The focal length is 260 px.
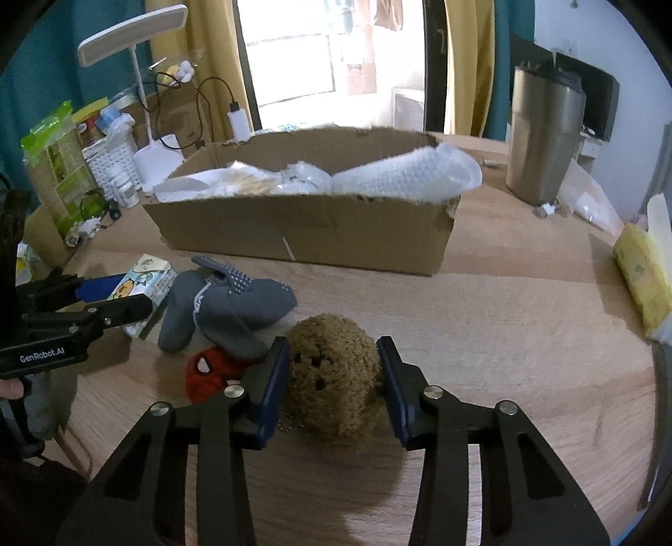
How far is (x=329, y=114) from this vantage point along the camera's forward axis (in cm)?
209.1

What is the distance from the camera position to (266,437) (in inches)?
2.61

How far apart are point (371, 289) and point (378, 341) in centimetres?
6.9

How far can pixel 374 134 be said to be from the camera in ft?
0.726

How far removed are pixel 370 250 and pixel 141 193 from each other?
455 mm

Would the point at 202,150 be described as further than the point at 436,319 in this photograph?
Yes

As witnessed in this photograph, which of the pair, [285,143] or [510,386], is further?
[285,143]

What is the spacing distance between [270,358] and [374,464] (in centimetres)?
7.9

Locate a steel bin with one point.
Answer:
[546,139]

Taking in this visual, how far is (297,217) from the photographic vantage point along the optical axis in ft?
0.529

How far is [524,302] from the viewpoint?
154mm

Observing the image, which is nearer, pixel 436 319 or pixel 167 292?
pixel 436 319

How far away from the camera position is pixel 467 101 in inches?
25.95

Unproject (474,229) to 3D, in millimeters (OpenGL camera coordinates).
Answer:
(133, 42, -212)

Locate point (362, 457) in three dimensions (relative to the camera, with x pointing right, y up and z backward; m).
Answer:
(0.016, -0.095, -0.109)

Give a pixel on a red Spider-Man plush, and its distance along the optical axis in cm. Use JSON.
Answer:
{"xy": [210, 372], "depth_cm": 12.1}

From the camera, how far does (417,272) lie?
0.180 m

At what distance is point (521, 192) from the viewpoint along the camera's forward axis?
23.2 cm

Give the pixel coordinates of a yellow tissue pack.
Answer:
[643,273]

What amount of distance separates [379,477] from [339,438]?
0.133 ft

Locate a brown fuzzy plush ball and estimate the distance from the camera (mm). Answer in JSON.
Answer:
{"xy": [332, 370], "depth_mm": 101}
